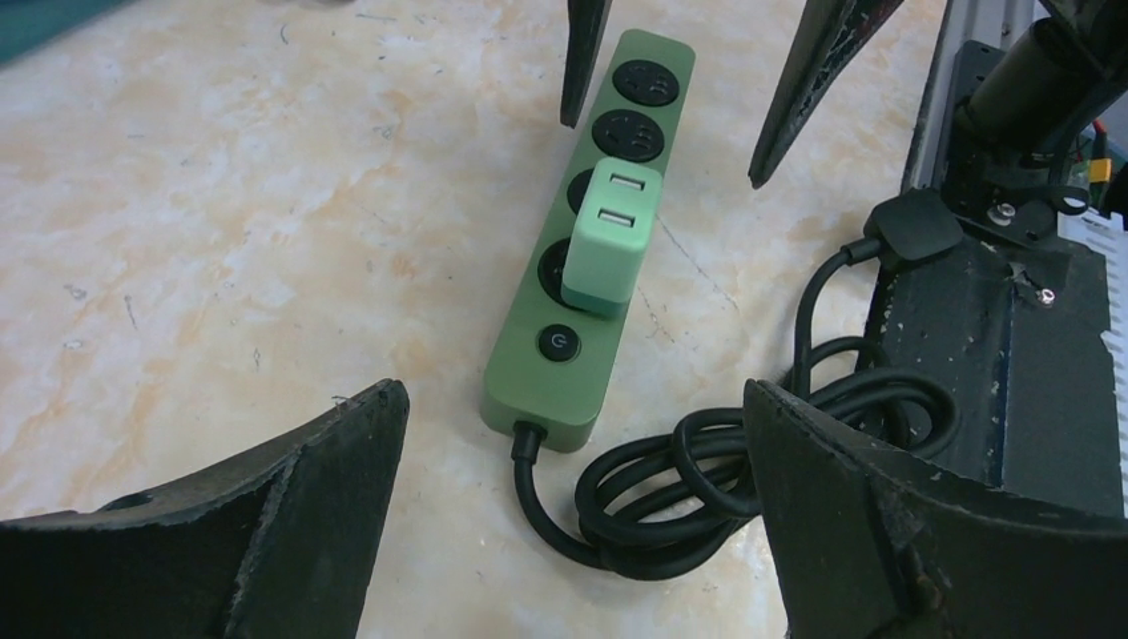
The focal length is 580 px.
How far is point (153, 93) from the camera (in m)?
0.295
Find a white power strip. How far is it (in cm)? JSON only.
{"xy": [1094, 232], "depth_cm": 34.0}
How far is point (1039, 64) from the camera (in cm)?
31.7
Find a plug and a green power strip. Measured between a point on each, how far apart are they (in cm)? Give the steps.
Plug: at (616, 216), depth ≈ 19.7 cm
Green power strip: at (550, 365), depth ≈ 21.7 cm
Difference in the image plane ≈ 5.8 cm
Depth difference = 21.7 - 19.7 = 2.0 cm
Straight-line distance = √(difference in the image plane² + depth difference²) = √(5.8² + 2.0²) = 6.1 cm
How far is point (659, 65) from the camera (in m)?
0.318
